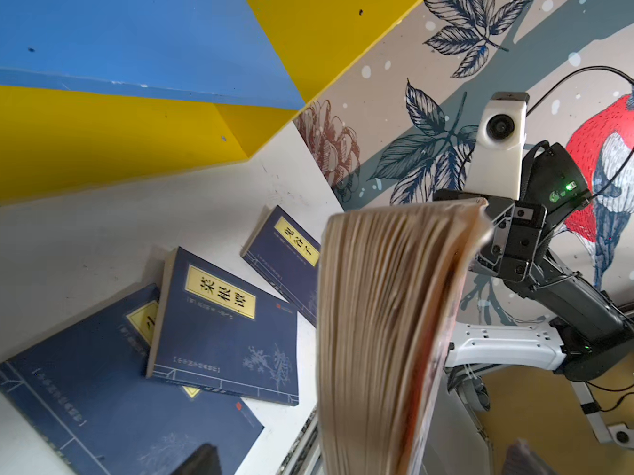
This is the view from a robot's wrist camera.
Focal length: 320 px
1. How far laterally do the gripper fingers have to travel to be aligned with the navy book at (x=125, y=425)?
About 18.5 centimeters left, I think.
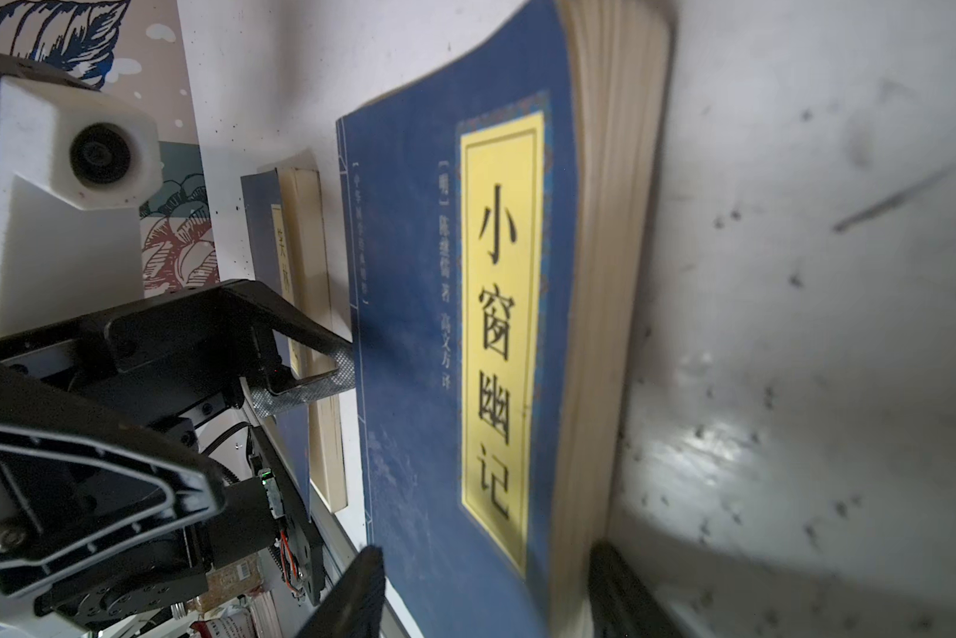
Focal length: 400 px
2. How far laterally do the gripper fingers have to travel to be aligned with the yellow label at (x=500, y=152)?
About 0.4 centimeters right, I think.
